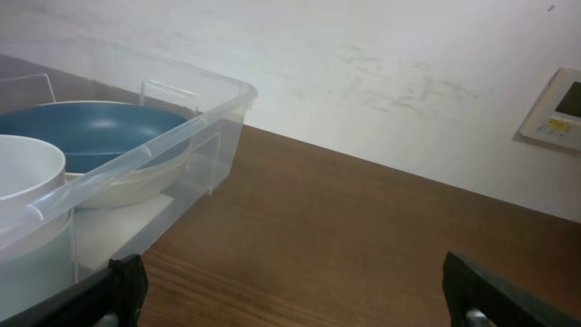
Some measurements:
Prompt: Depth check: which is nearer the camera, the spot at (424, 153) or the spot at (158, 71)?
Response: the spot at (158, 71)

Prompt: distance from camera to the white wall panel at (555, 114) in meters? No need to be exact.
Response: 0.51 m

Prompt: Which is the more faraway one, the spot at (31, 35) or the spot at (553, 160)?
Response: the spot at (31, 35)

Prompt: For this image, determine the depth of the spot at (431, 125). Give it in meters. No need to be exact.
Response: 0.58 m

Prompt: please estimate depth for the spot at (324, 242)
Give it in meters. No need to be exact.
Response: 0.37 m

